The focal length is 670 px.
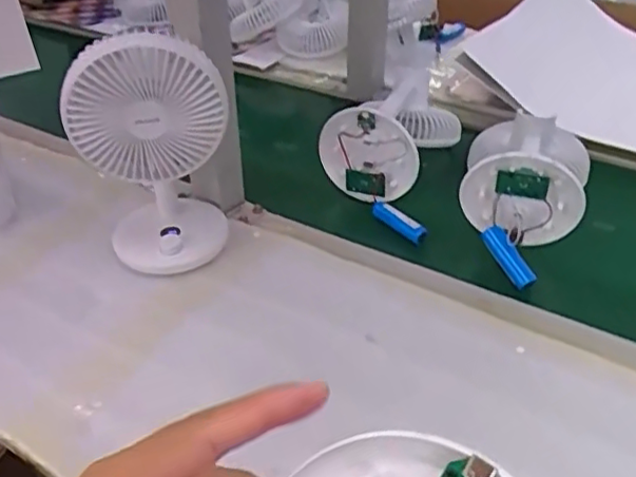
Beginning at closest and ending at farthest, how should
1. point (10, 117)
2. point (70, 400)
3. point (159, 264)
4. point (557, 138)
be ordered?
point (70, 400)
point (159, 264)
point (557, 138)
point (10, 117)

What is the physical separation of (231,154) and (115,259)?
0.524 feet

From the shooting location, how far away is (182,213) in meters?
0.683

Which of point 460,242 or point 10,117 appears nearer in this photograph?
point 460,242

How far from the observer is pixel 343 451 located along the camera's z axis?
225 millimetres

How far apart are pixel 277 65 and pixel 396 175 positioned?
39.3 centimetres

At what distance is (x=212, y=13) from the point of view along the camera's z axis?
20.76 inches

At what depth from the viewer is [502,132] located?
2.501 ft

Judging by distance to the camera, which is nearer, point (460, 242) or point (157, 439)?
point (157, 439)

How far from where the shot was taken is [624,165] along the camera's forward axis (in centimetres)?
76.5

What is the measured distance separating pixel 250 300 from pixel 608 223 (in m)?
0.385

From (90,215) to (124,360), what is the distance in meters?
0.222

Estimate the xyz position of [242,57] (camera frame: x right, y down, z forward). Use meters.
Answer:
(-0.122, -0.291, 1.068)

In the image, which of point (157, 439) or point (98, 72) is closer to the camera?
point (157, 439)

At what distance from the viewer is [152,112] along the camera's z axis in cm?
52.0

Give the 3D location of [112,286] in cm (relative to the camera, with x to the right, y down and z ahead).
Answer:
(-19.8, 4.6, 63.5)

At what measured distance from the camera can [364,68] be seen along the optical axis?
2.965ft

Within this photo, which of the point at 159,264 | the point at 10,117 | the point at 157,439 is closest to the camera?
the point at 157,439

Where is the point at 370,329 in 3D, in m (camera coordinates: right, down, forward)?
(0.043, 0.075, 0.548)

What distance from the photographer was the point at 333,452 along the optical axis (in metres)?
0.226

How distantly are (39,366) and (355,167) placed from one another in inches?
14.51

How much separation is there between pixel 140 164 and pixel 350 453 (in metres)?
0.437

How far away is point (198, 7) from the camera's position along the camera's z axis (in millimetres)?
492
